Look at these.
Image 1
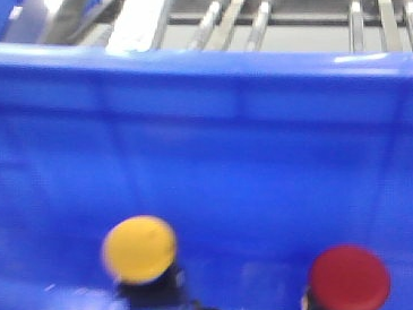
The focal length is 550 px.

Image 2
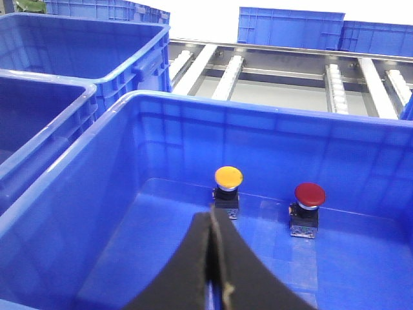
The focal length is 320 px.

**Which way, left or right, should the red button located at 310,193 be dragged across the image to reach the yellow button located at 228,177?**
left

